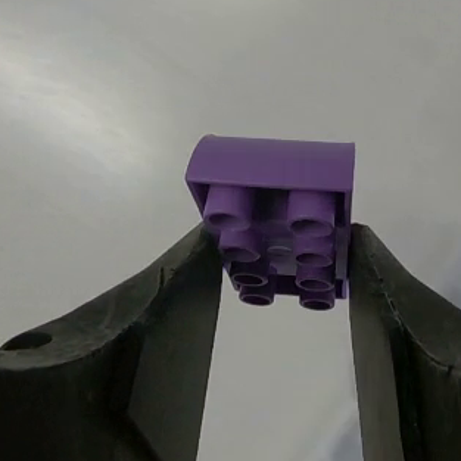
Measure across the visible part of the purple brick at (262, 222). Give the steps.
Real size ~ 3.1 cm
Edge pixels: (204, 219), (348, 227)
Size in the image = sqrt((348 - 204)**2 + (227 - 219)**2) = 144 px
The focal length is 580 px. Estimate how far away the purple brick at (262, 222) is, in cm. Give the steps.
Distance from the camera = focal length * real size / size in the image = 580 * 3.1 / 144 = 12.5 cm
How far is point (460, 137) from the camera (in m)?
0.319
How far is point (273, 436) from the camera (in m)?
0.351
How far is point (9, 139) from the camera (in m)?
0.341
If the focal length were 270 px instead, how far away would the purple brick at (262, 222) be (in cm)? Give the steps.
Distance from the camera = focal length * real size / size in the image = 270 * 3.1 / 144 = 5.8 cm
